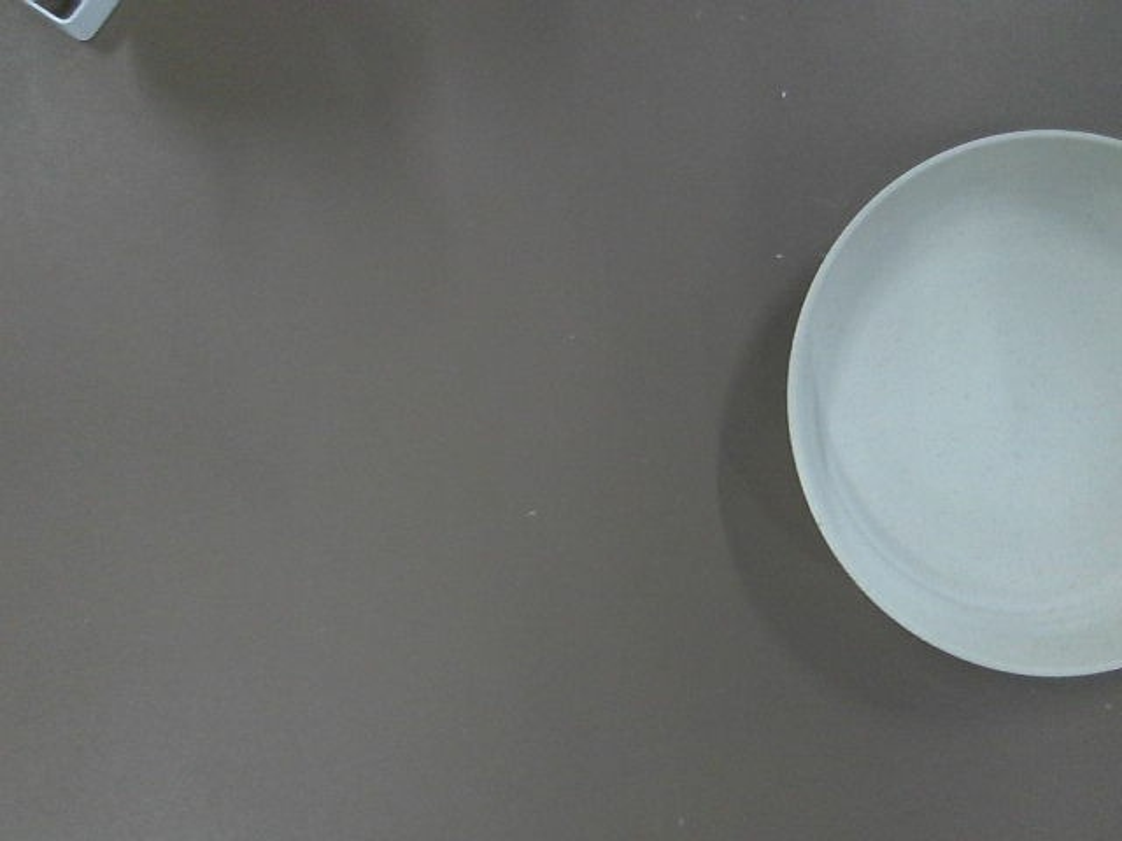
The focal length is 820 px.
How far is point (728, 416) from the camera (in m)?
0.325
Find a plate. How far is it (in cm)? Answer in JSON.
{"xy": [956, 377], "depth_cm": 32.4}
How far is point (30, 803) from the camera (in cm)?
31.2
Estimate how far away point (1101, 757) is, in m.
0.323
